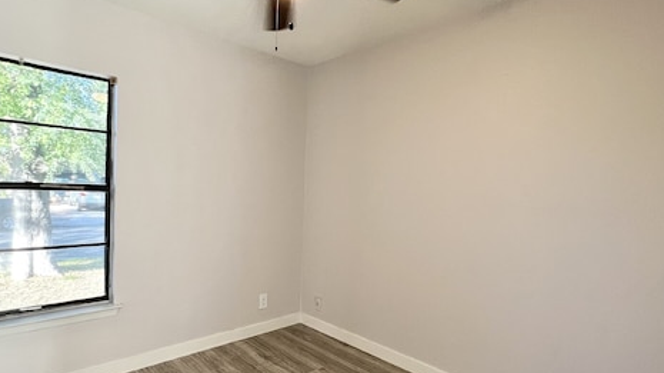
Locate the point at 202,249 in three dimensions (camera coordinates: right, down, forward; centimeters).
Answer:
(-105, 50, 286)

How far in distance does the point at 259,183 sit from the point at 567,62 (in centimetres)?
231

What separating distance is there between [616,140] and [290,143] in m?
2.37

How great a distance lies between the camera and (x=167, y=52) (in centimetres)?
264

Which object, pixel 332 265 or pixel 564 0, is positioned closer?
pixel 564 0

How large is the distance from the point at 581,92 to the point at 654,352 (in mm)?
1326

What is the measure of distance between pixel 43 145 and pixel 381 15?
7.57 ft

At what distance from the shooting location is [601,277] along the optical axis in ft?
6.62

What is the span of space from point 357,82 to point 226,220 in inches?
63.3

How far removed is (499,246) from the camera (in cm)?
237

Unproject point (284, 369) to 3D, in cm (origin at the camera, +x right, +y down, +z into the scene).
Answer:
(-35, 134, 264)

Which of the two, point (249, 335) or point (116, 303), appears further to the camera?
point (249, 335)

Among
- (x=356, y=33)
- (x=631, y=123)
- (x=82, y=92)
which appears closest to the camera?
(x=631, y=123)

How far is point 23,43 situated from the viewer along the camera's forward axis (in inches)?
80.0

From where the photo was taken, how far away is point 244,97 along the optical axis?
3129mm

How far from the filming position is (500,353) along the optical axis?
92.1 inches

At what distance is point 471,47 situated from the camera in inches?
99.7

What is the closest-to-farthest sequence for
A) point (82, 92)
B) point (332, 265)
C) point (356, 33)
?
point (82, 92)
point (356, 33)
point (332, 265)

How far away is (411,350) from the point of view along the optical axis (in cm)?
276

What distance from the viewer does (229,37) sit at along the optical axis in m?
2.93

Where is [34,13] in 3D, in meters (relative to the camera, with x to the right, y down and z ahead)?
(-1.74, -1.01, 2.07)

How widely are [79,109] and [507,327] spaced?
119 inches

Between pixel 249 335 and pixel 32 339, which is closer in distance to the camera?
pixel 32 339
